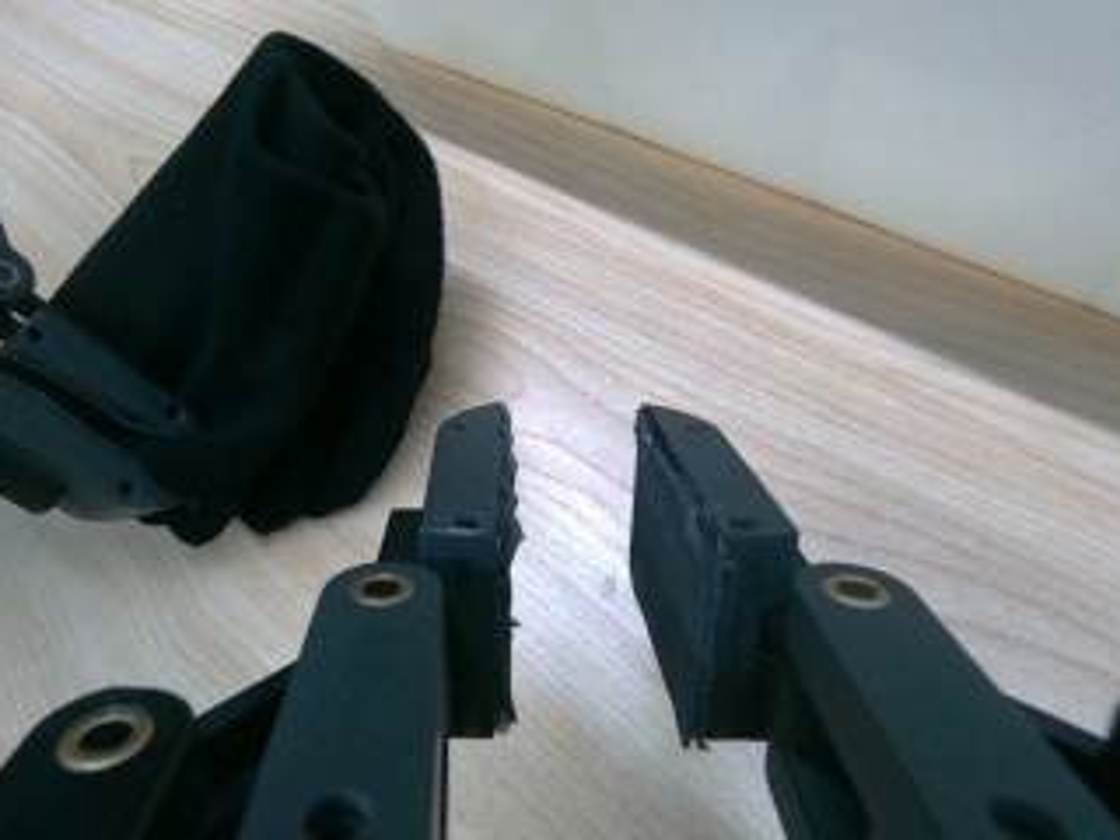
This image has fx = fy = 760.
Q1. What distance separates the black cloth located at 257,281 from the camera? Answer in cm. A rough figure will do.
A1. 14 cm

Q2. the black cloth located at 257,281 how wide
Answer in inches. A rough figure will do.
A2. 3 in

